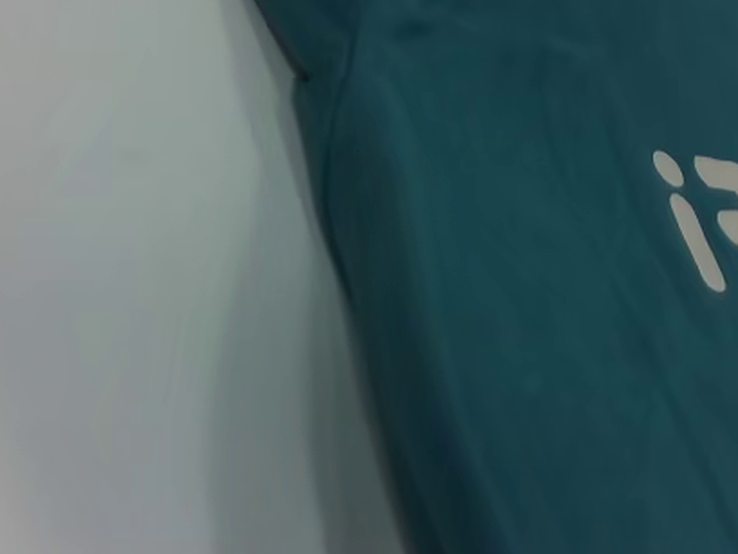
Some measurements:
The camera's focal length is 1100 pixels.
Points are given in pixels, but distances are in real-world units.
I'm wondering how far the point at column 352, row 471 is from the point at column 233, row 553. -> 3.4 cm
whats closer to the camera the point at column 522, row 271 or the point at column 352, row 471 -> the point at column 352, row 471
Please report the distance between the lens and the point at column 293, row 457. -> 21.6 cm
